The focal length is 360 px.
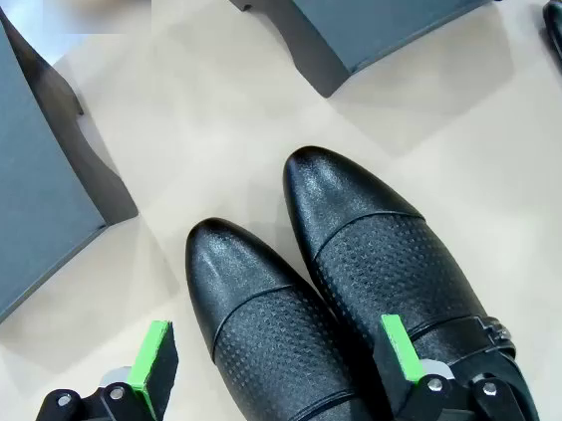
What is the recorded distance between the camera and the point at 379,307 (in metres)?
0.179

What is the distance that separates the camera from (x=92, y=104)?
0.950 feet

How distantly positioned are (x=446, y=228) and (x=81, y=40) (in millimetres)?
383

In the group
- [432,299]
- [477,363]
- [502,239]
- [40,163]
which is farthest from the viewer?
[502,239]

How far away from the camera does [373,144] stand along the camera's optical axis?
0.854ft

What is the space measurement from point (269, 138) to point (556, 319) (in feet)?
0.905

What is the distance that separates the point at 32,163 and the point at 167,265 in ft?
0.406

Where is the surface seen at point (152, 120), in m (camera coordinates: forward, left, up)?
(0.280, 0.105, 0.075)

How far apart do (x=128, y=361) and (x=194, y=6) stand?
319 millimetres

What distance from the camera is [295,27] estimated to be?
0.756ft

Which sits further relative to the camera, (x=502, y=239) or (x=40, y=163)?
(x=502, y=239)

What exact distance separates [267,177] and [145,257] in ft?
0.362

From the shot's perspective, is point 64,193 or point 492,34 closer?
point 64,193

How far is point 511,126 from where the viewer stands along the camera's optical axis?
0.253 m

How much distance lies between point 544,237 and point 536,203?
28 mm

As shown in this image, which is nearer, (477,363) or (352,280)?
(477,363)

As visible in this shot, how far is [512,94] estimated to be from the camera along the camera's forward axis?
0.258 meters

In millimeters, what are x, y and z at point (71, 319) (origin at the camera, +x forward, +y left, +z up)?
(258, 176, -90)

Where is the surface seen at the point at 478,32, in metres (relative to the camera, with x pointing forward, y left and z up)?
(0.270, -0.181, 0.166)

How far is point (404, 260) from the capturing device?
0.190m

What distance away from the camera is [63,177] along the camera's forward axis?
0.200 meters

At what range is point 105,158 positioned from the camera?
0.913 feet

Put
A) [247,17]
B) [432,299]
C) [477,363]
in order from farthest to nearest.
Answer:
[247,17]
[432,299]
[477,363]
